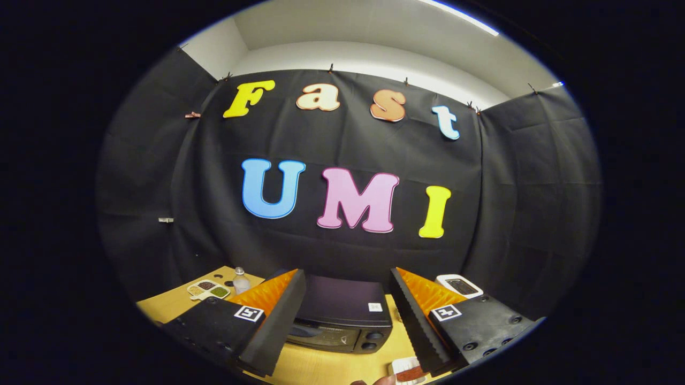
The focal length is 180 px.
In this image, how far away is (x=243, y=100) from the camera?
29.39 inches

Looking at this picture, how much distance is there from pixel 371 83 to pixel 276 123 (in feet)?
2.005

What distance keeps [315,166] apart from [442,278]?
75.1cm

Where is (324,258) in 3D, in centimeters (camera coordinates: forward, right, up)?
(76.0, -10.7, -31.1)

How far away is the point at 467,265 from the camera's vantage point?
0.809 meters

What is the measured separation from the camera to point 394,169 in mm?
801

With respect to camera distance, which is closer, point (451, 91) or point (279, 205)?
point (279, 205)

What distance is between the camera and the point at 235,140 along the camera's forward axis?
74.1 centimetres

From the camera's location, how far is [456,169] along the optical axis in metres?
0.838

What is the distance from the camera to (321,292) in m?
0.378

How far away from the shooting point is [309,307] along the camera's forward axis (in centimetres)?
30.5

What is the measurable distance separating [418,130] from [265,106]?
33.67 inches

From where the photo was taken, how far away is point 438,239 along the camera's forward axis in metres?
0.804

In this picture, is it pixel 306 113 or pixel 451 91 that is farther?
pixel 451 91

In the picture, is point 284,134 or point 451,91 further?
point 451,91

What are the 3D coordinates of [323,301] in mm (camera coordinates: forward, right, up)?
(338, -56, -270)

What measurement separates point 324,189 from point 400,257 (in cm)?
52.1
